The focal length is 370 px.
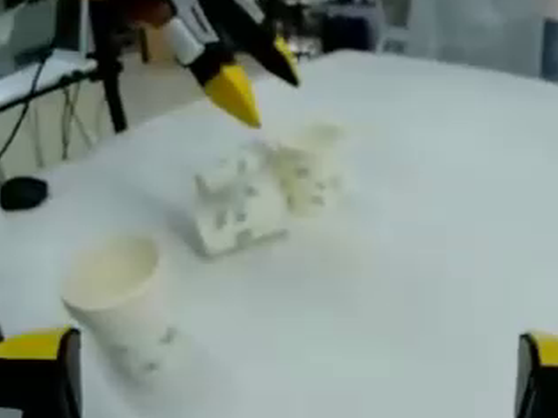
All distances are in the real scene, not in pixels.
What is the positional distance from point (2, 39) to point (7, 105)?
217.48 inches

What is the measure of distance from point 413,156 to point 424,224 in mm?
161

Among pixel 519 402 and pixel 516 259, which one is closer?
pixel 519 402

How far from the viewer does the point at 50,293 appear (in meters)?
0.321

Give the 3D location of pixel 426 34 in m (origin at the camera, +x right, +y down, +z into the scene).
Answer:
(0.469, -0.549, 1.038)

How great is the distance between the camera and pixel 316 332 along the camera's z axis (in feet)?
0.900

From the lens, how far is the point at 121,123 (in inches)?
31.79

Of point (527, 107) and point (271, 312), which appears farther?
point (527, 107)

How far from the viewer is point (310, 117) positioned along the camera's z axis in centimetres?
65.6

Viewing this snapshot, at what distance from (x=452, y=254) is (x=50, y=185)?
1.865ft

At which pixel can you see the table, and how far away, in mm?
[454, 325], 260 mm

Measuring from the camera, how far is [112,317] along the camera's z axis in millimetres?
189

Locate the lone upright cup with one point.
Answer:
(117, 298)

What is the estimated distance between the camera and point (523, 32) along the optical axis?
0.831m

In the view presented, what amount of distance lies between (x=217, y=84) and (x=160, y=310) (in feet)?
0.488

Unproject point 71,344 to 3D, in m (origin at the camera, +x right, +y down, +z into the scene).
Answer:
(-0.061, 0.042, 0.095)

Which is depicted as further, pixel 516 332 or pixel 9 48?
pixel 9 48

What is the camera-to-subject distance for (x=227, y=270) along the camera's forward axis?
343mm

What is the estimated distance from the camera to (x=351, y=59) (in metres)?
1.077
